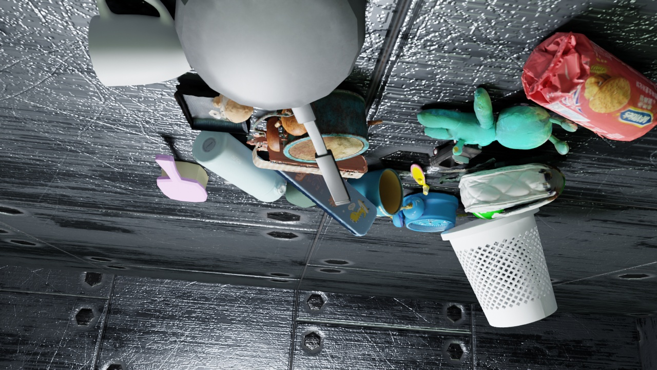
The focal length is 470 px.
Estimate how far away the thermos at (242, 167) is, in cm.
80.9
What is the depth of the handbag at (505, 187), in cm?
76.0
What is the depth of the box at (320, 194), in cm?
77.1
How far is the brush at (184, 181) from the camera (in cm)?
88.7
